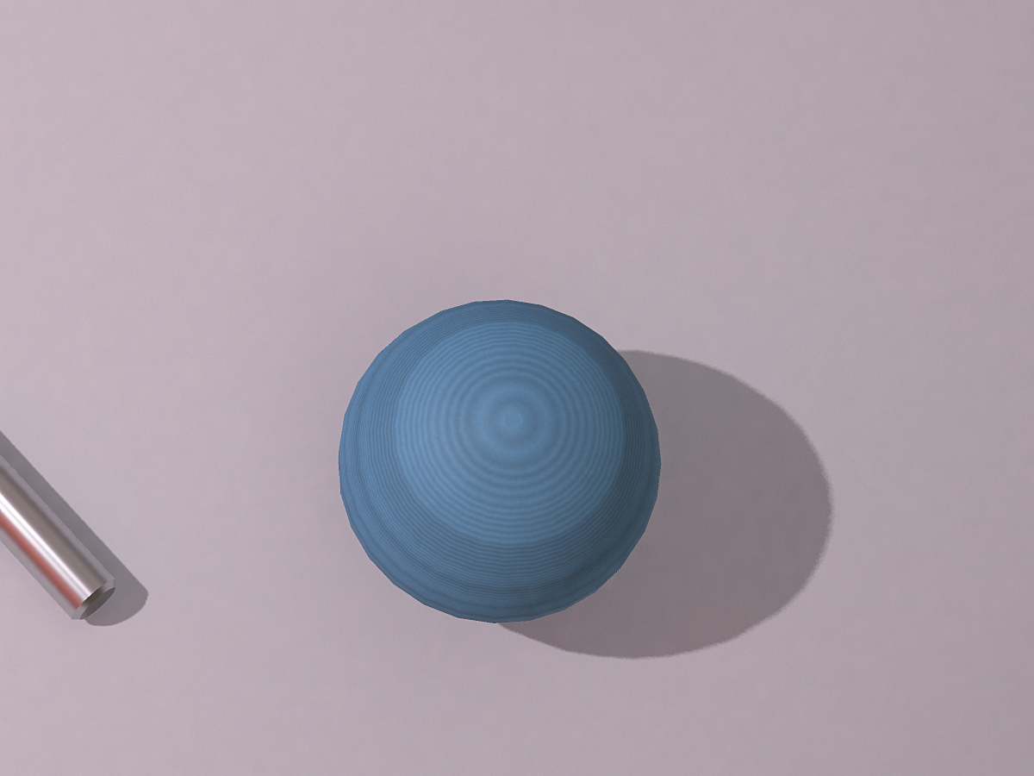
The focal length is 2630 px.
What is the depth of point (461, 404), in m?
0.438
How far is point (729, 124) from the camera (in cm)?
51.5
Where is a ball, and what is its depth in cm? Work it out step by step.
Position in the image: (499, 461)
Edge pixels: (410, 594), (587, 327)
Apparent size = sqrt((587 - 410)^2 + (594 - 327)^2) = 320 px
Actual size: about 5.5 cm
Depth = focal length * actual size / apparent size = 2630 * 5.5 / 320 = 45.2 cm
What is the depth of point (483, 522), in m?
0.437
